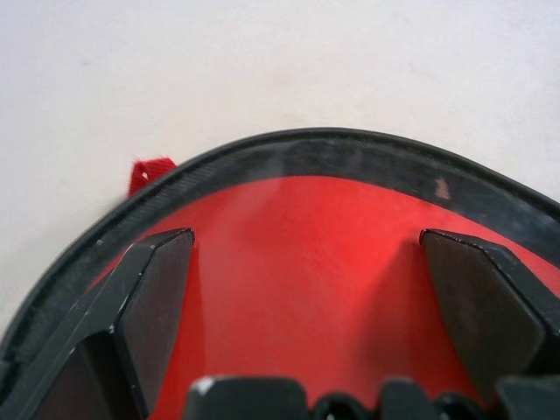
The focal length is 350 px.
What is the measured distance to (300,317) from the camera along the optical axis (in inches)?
3.79

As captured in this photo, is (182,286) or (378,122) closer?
(182,286)

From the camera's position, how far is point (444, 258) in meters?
0.092

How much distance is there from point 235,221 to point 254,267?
0.017 m

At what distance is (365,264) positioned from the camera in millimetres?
104

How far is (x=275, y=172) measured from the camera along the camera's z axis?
0.121m

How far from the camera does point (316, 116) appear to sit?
0.491ft

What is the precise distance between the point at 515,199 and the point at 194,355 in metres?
0.114

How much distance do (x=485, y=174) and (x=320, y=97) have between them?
75 millimetres

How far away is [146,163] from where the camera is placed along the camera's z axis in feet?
0.409

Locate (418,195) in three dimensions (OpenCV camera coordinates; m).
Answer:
(0.048, -0.005, 0.118)

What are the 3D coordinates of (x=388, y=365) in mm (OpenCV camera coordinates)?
(29, 40, 90)

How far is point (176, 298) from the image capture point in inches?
3.49

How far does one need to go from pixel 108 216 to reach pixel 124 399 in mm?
62

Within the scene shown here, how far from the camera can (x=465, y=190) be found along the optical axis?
0.118m

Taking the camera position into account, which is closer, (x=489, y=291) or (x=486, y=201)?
(x=489, y=291)

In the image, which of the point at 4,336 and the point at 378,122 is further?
the point at 378,122

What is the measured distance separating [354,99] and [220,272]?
10.0cm

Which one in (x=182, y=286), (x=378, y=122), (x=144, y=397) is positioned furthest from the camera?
(x=378, y=122)

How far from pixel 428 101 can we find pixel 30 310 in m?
0.165

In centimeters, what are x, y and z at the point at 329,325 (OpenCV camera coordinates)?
(1.4, 3.2, 9.5)

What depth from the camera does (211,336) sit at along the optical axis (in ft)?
0.306

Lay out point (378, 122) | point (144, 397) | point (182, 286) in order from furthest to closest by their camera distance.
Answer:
point (378, 122)
point (182, 286)
point (144, 397)
